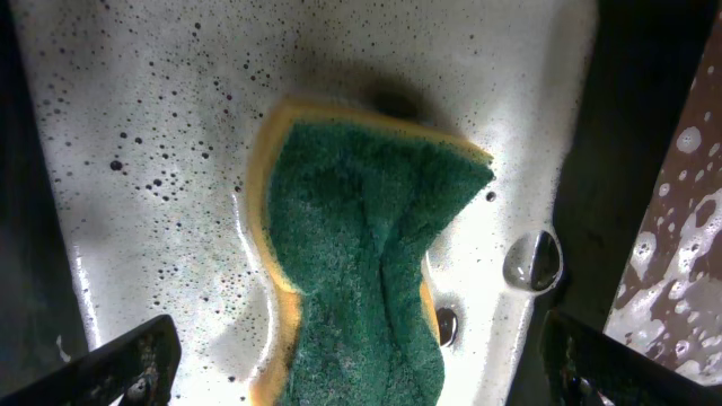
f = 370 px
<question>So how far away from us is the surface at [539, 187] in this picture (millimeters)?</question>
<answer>149 mm</answer>
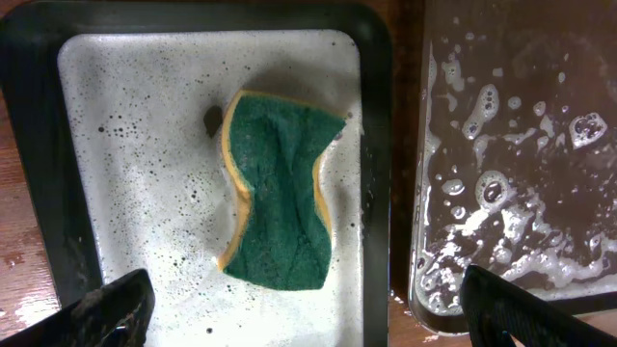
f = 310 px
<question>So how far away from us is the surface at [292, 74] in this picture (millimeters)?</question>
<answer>196 mm</answer>
